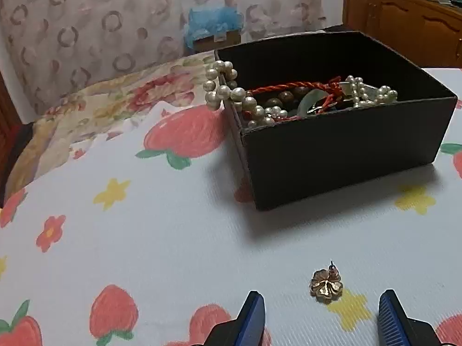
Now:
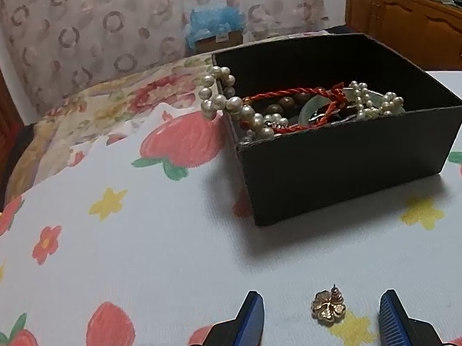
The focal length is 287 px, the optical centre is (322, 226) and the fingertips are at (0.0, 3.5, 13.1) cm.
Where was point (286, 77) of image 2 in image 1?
[284, 73]
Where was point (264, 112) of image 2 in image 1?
[264, 105]
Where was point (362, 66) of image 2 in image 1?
[359, 63]
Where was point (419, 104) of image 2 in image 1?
[411, 96]
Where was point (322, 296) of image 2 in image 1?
[321, 274]
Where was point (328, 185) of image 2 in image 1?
[326, 171]
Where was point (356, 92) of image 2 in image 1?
[352, 86]
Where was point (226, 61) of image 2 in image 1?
[228, 56]
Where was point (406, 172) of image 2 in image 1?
[400, 162]
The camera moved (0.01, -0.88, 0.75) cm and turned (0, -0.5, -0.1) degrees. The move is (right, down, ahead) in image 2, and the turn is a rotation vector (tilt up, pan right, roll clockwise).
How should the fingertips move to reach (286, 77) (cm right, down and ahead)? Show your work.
Same point in image 1: (284, 73)
Lens distortion: too large to triangulate
Estimated depth: about 20.5 cm
Right of the camera: about -2.9 cm
Down from the camera: about -11.9 cm
From the fingertips = (right, down, depth) - fingertips = (-2.9, -11.9, 20.5) - (0.0, 3.5, 13.1) = (-2.9, -15.4, 7.4) cm
Would the fingertips close on that exact spot? no
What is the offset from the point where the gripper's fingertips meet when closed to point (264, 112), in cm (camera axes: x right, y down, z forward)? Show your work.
Same point in image 1: (264, 105)
Lens distortion: too large to triangulate
Estimated depth: about 20.8 cm
Right of the camera: about -4.6 cm
Down from the camera: about -8.9 cm
From the fingertips = (right, down, depth) - fingertips = (-4.6, -8.9, 20.8) - (0.0, 3.5, 13.1) = (-4.6, -12.4, 7.7) cm
Would the fingertips close on that exact spot? no
